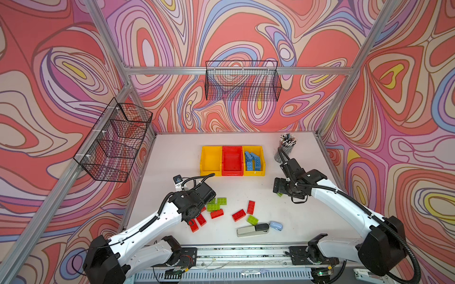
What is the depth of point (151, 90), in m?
1.032
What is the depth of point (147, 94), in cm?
104.7
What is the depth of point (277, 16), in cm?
78.9
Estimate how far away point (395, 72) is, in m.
0.708
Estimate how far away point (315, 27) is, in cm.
81.1
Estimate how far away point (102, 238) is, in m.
0.420
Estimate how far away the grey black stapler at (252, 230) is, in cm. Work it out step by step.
Edges: (236, 233), (269, 227)
True size ~ 15.3 cm
Size in the image = sqrt((269 - 236)**2 + (233 - 227)**2) = 34 px
Focal length ~ 170 px
Distance = focal length * true size / size in the image = 170 * 15.3 / 34 = 76.5 cm
